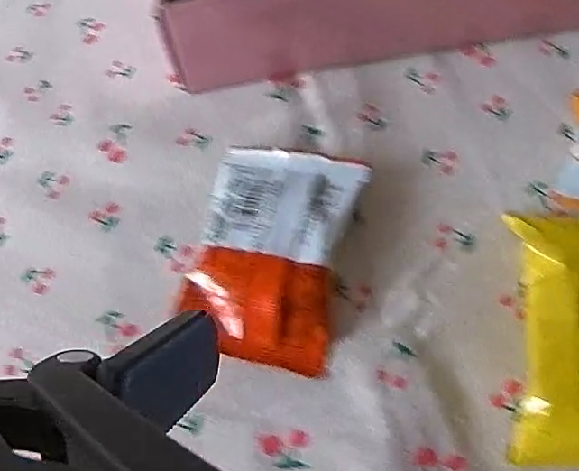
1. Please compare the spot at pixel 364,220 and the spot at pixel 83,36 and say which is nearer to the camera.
the spot at pixel 364,220
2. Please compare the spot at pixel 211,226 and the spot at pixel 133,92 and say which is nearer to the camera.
the spot at pixel 211,226
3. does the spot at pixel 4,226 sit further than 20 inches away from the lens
nope
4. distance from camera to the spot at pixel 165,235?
9.0 inches
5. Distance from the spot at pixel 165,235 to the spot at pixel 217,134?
1.8 inches
